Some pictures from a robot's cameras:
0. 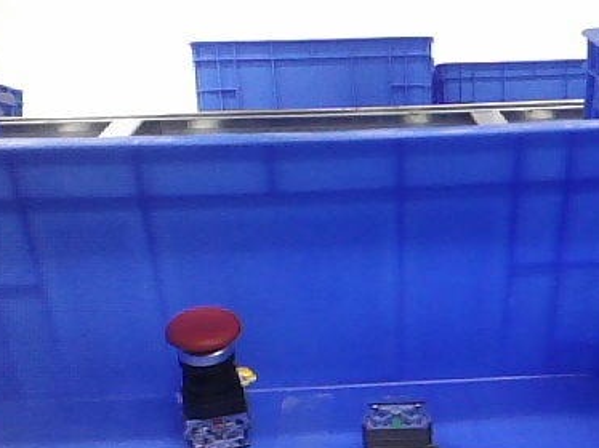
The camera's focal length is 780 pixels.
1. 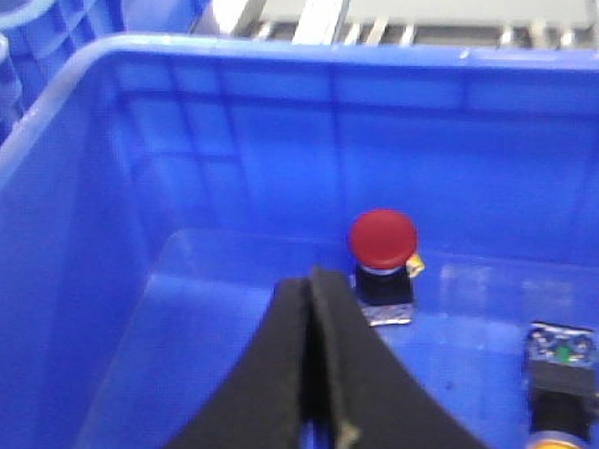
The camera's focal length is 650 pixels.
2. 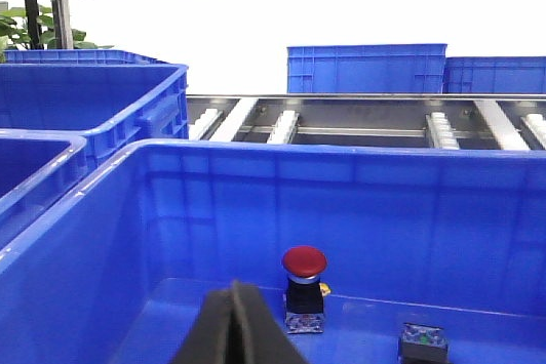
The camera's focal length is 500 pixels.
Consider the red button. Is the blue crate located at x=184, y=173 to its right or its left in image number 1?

left

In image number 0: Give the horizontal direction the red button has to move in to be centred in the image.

right

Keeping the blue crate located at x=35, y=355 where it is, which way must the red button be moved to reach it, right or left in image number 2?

left

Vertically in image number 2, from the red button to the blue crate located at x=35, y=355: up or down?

down

